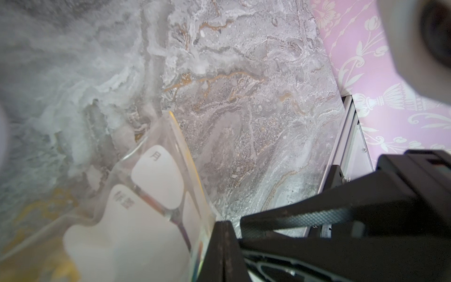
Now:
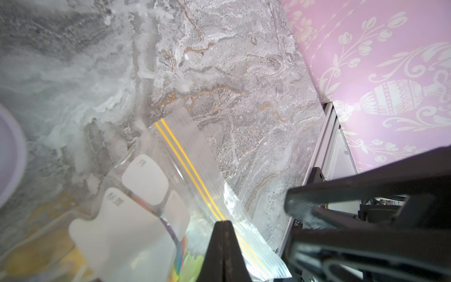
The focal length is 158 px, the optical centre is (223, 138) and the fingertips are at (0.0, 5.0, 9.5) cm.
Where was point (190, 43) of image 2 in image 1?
[206, 18]
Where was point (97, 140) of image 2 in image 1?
[99, 125]
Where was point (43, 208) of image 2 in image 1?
[33, 206]
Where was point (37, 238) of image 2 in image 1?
[26, 248]
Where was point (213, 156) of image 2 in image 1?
[230, 149]
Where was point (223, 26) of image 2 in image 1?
[243, 2]
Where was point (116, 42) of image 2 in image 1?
[122, 9]
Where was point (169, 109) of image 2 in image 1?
[183, 93]
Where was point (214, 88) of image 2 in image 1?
[232, 71]
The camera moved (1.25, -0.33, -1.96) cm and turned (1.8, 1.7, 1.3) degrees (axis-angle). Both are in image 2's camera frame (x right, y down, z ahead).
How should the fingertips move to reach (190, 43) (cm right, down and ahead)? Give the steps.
In image 1: (206, 18)
Lens distortion: small
Corrected for the turn = (206, 18) rotated by (-1.8, -1.7, -1.3) degrees = (199, 26)
Shift in y = 26 - 43 = -17 px
Pixels from centre = 26 - 138 = -112 px
Depth = (focal length * move down - pixels from centre * move ahead) / shift = (158 * (-0.33) - (-112) * (-1.96)) / (-17) = (-52.14 - 219.52) / (-17) = -271.66 / (-17) = 16.0 cm
Right of the camera: about -3.4 cm
Down from the camera: about -9.0 cm
Offset = (right, down, depth) - fingertips = (-3.4, -9.0, 16.0) - (0.0, 5.0, 9.5) = (-3.4, -14.0, 6.5) cm
Would closing now pinch that exact spot? no
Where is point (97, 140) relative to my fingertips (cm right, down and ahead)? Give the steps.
In image 1: (99, 125)
Lens distortion: small
Corrected for the turn = (99, 125) rotated by (-1.8, -1.7, -1.3) degrees = (91, 133)
Shift in y = 133 - 140 = -7 px, too small to triangulate
Depth: about 10.4 cm
Right of the camera = (x - centre x) * depth / focal length = (97 - 223) * 10.4 / 158 = -8.3 cm
Down from the camera = (y - centre y) * depth / focal length = (140 - 138) * 10.4 / 158 = 0.1 cm
Offset = (right, down, depth) - fingertips = (-8.3, 0.1, 10.4) - (0.0, 5.0, 9.5) = (-8.3, -4.9, 0.9) cm
Would closing now pinch that exact spot? no
